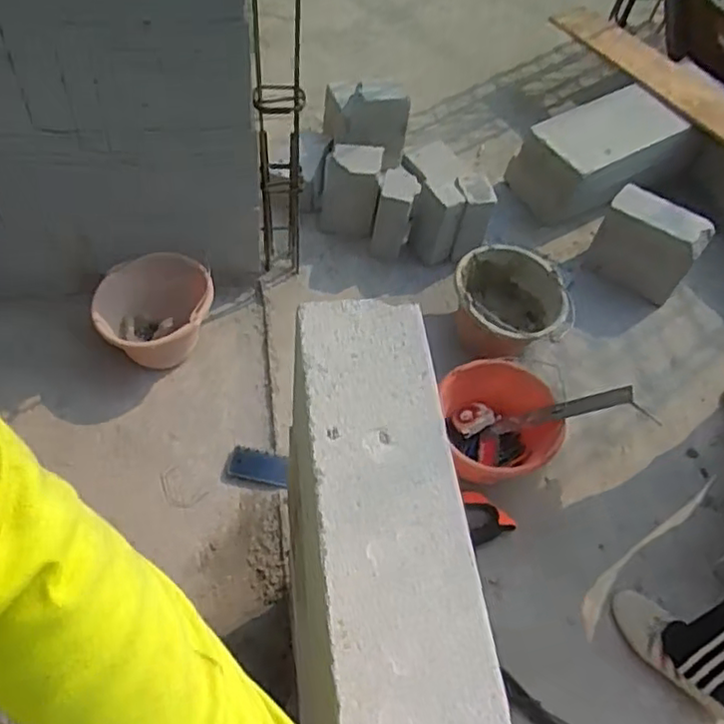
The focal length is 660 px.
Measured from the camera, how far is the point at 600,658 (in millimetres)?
1237

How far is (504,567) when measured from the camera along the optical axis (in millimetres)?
1304

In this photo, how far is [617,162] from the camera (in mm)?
1731

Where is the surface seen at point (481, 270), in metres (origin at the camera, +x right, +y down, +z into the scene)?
(0.264, -0.205, 1.531)

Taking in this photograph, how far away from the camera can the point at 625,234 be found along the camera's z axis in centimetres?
165.5

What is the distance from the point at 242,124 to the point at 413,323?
3.027ft

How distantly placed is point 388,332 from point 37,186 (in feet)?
3.892

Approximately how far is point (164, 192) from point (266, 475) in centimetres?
66.6

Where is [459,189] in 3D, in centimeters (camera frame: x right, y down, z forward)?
(21.9, -39.5, 156.7)

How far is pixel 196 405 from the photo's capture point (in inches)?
56.98

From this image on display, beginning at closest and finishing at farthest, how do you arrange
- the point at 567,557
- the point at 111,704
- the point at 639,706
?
1. the point at 111,704
2. the point at 639,706
3. the point at 567,557

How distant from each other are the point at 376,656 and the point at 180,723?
0.164m

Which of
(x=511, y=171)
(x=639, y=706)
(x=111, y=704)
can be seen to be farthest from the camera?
(x=511, y=171)

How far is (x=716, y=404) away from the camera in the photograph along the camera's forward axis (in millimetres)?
1563

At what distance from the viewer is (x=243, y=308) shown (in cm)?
163.9

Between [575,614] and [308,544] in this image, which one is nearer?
[308,544]

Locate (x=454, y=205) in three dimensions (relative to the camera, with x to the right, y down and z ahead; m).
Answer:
(0.207, -0.357, 1.557)

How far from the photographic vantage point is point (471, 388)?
1356 mm

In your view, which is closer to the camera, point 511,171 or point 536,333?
point 536,333

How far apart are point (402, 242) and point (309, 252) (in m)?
0.240

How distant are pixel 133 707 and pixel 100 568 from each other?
5.4cm

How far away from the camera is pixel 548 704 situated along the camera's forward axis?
3.853 feet

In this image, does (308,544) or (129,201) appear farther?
(129,201)
